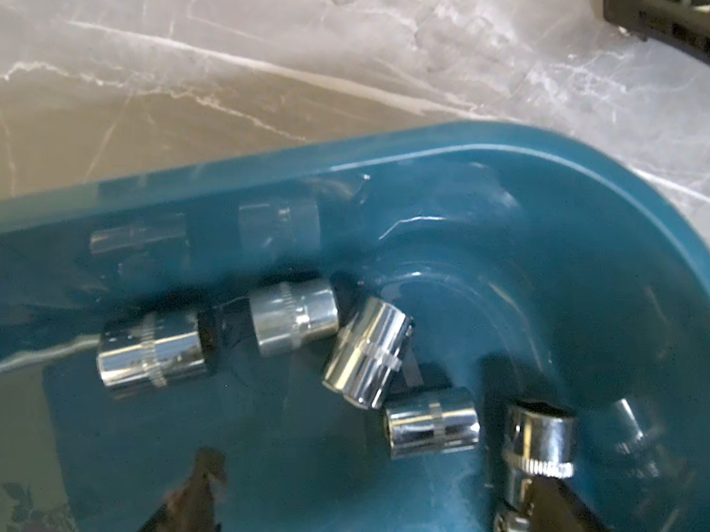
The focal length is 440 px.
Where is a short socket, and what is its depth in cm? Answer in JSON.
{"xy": [292, 309], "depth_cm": 11.7}
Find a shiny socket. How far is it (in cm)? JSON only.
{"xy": [361, 366], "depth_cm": 11.8}
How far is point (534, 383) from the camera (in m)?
0.133
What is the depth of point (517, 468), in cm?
12.0
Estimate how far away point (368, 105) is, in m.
0.144
